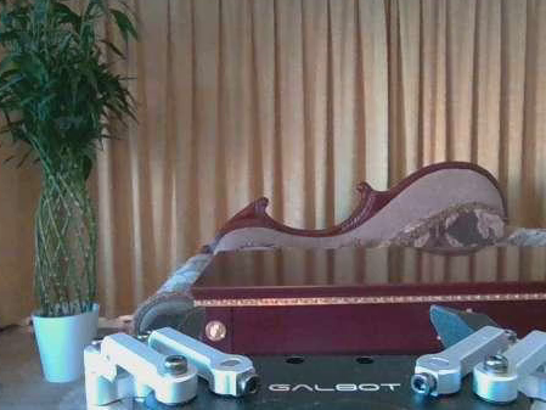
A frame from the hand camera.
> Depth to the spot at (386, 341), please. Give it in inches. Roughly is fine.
42 inches
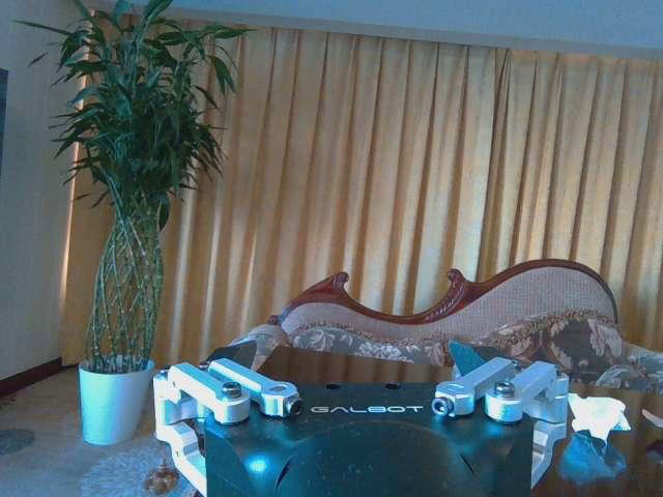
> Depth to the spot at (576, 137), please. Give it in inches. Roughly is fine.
100 inches
